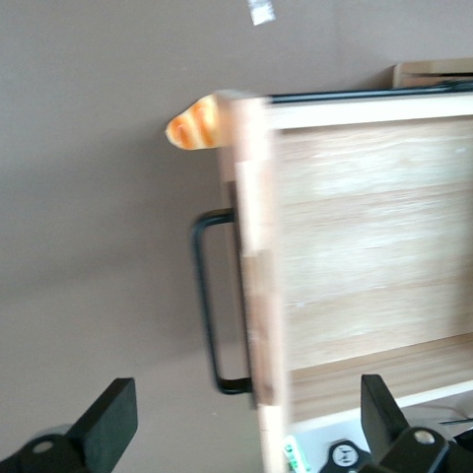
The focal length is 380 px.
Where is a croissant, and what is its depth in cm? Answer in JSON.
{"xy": [191, 130], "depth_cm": 46.2}
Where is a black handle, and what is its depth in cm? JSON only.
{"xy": [225, 216], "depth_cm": 27.2}
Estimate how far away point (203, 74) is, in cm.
47.4
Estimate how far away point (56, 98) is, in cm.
44.8
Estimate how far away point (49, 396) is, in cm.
59.9
